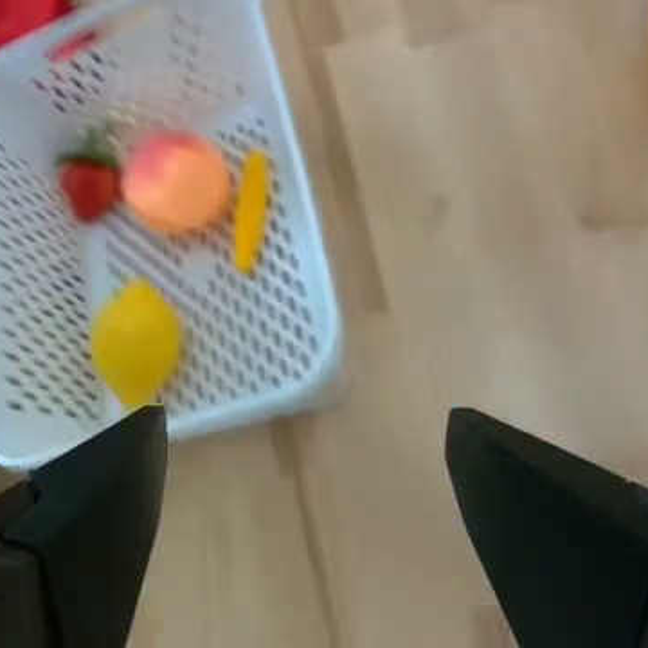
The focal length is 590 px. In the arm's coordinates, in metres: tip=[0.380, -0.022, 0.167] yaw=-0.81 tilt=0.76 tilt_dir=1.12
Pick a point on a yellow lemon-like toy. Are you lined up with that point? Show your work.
Yellow lemon-like toy: at (135, 342)
Where the gripper would land, going straight down: (399, 496)
Error right in the image ≈ -0.109 m
Error up in the image ≈ 0.068 m
Image right, in the arm's axes = (cos(yaw), sin(yaw)) = (cos(-0.81), sin(-0.81)) = (0.689, -0.724)
Image up, in the arm's axes = (-sin(yaw), cos(yaw)) = (0.724, 0.689)
Move = error right * image right + error up * image up = -0.109 * (0.689, -0.724) + 0.068 * (0.724, 0.689) = (-0.026, 0.126) m
Target = tip + move = (0.380, -0.022) + (-0.026, 0.126) = (0.354, 0.104) m
Distance to move = sqrt((-0.026)^2 + 0.126^2) = 0.129 m
Lined up (within 0.02 m)? 0.129 >= 0.02, so no
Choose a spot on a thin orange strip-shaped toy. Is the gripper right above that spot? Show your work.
Thin orange strip-shaped toy: at (249, 213)
Where the gripper would land, going straight down: (399, 496)
Error right in the image ≈ -0.059 m
Error up in the image ≈ 0.138 m
Image right, in the arm's axes = (cos(yaw), sin(yaw)) = (cos(-0.81), sin(-0.81)) = (0.689, -0.724)
Image up, in the arm's axes = (-sin(yaw), cos(yaw)) = (0.724, 0.689)
Move = error right * image right + error up * image up = -0.059 * (0.689, -0.724) + 0.138 * (0.724, 0.689) = (0.059, 0.138) m
Target = tip + move = (0.380, -0.022) + (0.059, 0.138) = (0.439, 0.116) m
Distance to move = sqrt(0.059^2 + 0.138^2) = 0.150 m
Lined up (within 0.02 m)? 0.150 >= 0.02, so no
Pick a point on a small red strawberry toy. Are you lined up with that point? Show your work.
Small red strawberry toy: at (87, 186)
Where the gripper would land, going straight down: (399, 496)
Error right in the image ≈ -0.149 m
Error up in the image ≈ 0.164 m
Image right, in the arm's axes = (cos(yaw), sin(yaw)) = (cos(-0.81), sin(-0.81)) = (0.689, -0.724)
Image up, in the arm's axes = (-sin(yaw), cos(yaw)) = (0.724, 0.689)
Move = error right * image right + error up * image up = -0.149 * (0.689, -0.724) + 0.164 * (0.724, 0.689) = (0.016, 0.221) m
Target = tip + move = (0.380, -0.022) + (0.016, 0.221) = (0.396, 0.199) m
Distance to move = sqrt(0.016^2 + 0.221^2) = 0.222 m
Lined up (within 0.02 m)? 0.222 >= 0.02, so no
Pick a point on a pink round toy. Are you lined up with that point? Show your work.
Pink round toy: at (175, 184)
Where the gripper would land, going straight down: (399, 496)
Error right in the image ≈ -0.086 m
Error up in the image ≈ 0.141 m
Image right, in the arm's axes = (cos(yaw), sin(yaw)) = (cos(-0.81), sin(-0.81)) = (0.689, -0.724)
Image up, in the arm's axes = (-sin(yaw), cos(yaw)) = (0.724, 0.689)
Move = error right * image right + error up * image up = -0.086 * (0.689, -0.724) + 0.141 * (0.724, 0.689) = (0.043, 0.159) m
Target = tip + move = (0.380, -0.022) + (0.043, 0.159) = (0.423, 0.137) m
Distance to move = sqrt(0.043^2 + 0.159^2) = 0.165 m
Lined up (within 0.02 m)? 0.165 >= 0.02, so no
